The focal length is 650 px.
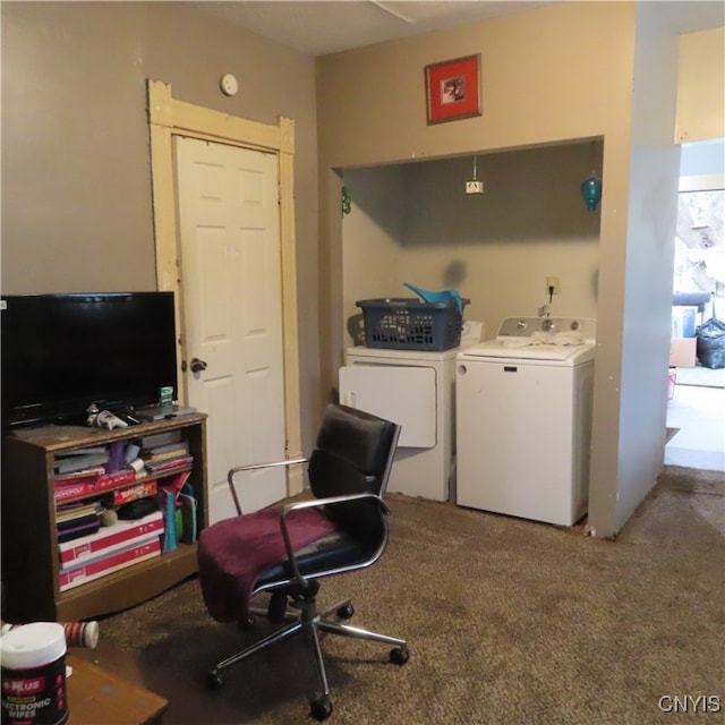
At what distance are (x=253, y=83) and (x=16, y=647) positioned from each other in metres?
2.85

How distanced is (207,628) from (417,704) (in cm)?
86

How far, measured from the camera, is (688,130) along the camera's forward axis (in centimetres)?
344

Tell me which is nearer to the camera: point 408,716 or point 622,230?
point 408,716

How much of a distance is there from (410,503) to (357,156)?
6.38ft

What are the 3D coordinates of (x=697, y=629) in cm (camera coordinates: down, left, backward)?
(95, -120, -232)

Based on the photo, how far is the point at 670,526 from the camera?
324 cm

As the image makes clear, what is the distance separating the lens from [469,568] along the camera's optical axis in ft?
9.26

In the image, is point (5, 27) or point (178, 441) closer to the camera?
point (5, 27)

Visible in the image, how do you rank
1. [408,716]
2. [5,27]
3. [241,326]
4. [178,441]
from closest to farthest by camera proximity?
[408,716]
[5,27]
[178,441]
[241,326]

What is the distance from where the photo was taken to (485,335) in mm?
4242

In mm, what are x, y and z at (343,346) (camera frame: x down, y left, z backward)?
(-100, 113, -3924)

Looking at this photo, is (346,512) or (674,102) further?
(674,102)

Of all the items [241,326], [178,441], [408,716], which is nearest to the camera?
[408,716]

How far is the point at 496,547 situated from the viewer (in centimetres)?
303

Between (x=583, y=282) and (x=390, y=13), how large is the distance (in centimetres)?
186

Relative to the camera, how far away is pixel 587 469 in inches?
131

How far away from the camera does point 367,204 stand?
4.14 m

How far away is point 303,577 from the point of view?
1.92 meters

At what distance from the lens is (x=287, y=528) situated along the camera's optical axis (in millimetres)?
2006

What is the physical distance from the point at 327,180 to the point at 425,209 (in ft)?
3.03

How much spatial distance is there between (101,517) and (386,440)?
3.87 ft

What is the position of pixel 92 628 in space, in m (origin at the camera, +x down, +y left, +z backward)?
(0.56, 0.57, -1.35)
